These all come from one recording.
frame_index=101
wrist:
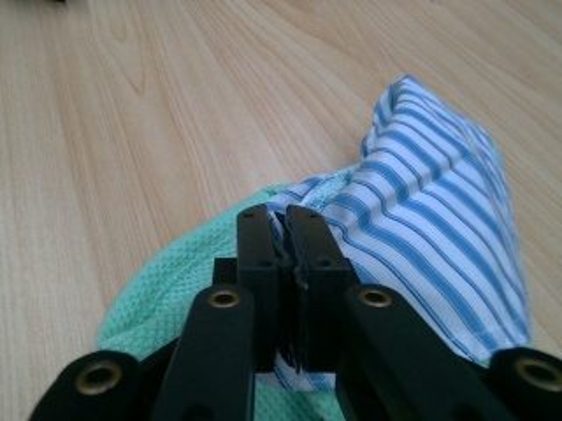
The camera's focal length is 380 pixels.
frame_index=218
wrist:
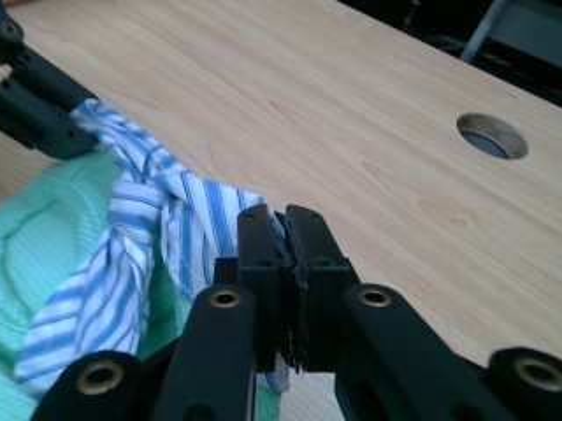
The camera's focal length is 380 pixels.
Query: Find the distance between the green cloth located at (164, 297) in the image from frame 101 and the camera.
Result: The green cloth located at (164, 297) in the image from frame 101 sits about 12.8 centimetres away.
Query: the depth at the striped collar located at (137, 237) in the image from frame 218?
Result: Somewhere near 12.4 centimetres.
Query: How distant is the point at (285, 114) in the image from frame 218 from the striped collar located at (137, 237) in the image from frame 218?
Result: ~15.4 centimetres
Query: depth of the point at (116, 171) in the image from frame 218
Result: Maybe 17.0 centimetres.
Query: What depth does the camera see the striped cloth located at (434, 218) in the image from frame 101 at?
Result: 14.6 centimetres from the camera.
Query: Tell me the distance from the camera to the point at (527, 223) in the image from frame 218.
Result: Estimated at 22.8 centimetres.
